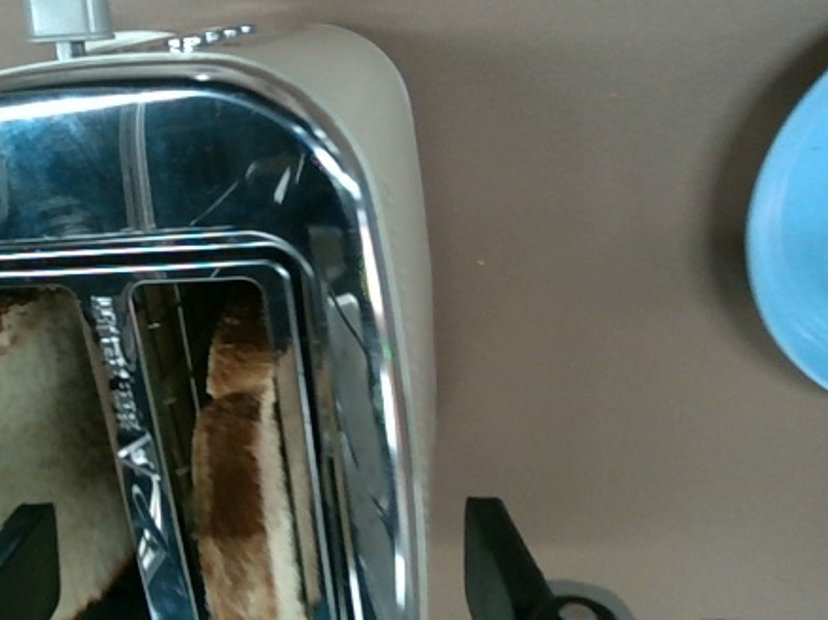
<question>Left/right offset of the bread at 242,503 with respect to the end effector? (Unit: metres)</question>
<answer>0.006 meters to the left</answer>
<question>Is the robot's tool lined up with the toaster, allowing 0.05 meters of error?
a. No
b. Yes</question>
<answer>a.</answer>
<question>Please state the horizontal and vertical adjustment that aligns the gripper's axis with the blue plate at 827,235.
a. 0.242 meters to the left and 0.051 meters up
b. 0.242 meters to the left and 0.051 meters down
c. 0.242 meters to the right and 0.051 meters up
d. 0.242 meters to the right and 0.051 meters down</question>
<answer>c.</answer>
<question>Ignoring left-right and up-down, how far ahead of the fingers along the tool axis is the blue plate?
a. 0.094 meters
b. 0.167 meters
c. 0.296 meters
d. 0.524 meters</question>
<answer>b.</answer>
